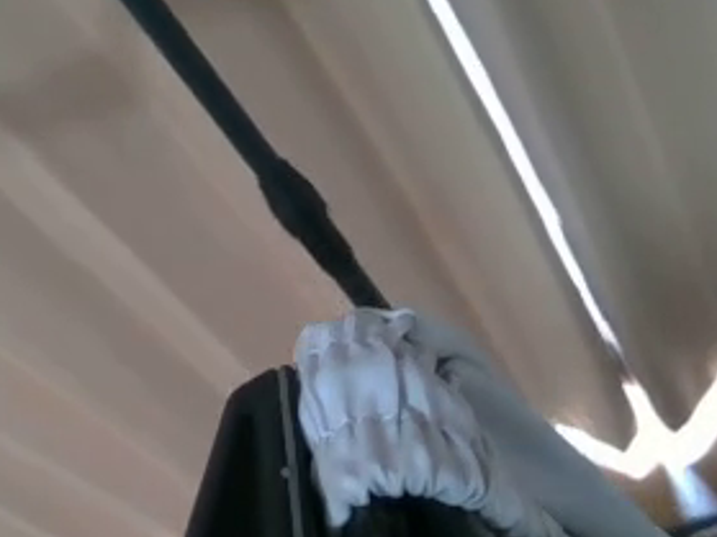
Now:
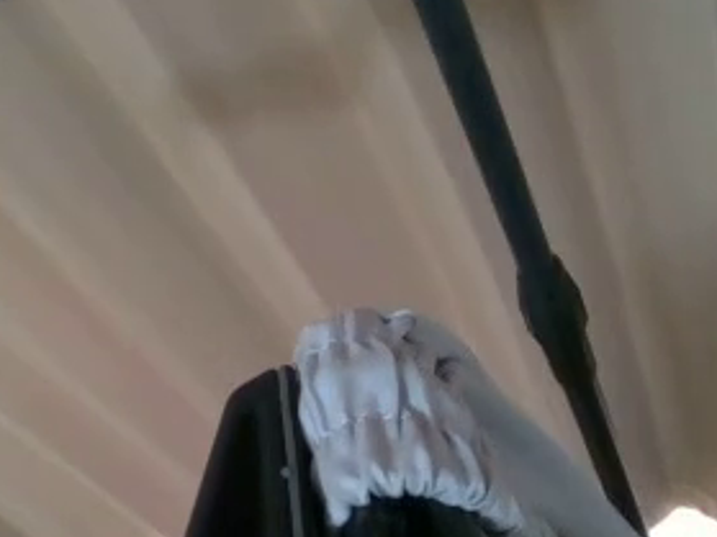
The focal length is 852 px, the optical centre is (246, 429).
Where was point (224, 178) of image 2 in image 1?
[49, 187]
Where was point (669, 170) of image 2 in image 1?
[422, 107]
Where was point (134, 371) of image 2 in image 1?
[20, 392]
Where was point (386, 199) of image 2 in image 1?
[196, 179]
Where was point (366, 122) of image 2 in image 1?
[157, 112]
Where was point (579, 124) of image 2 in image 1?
[337, 82]
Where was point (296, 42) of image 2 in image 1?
[78, 52]
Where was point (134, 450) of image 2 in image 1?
[41, 474]
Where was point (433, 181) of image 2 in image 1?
[228, 154]
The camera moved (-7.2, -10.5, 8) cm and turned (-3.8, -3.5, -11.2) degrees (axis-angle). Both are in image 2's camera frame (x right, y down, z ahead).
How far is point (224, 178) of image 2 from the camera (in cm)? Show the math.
Same point in image 1: (49, 187)
Lens distortion: small
Corrected for the turn = (49, 187) rotated by (3.8, 3.5, 11.2) degrees = (156, 99)
Parallax in y = 99 − 178 = -79 px
Pixels from centre = 99 − 429 = -330 px
Depth = (focal length × move down − pixels from centre × move ahead) ÷ parallax = (852 × (-10.5) − (-330) × 8) ÷ (-79) = (-8946 − (-2640)) ÷ (-79) = -6306 ÷ (-79) = 79.8 cm
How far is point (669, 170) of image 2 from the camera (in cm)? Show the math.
Same point in image 1: (422, 107)
Lens distortion: small
Corrected for the turn = (422, 107) rotated by (3.8, 3.5, 11.2) degrees = (550, 83)
Parallax in x = 550 − 669 = -119 px
Pixels from centre = 550 − 246 = 304 px
Depth = (focal length × move right − pixels from centre × move ahead) ÷ parallax = (852 × (-7.2) − 304 × 8) ÷ (-119) = (-6134.4 − 2432) ÷ (-119) = -8566.4 ÷ (-119) = 72.0 cm
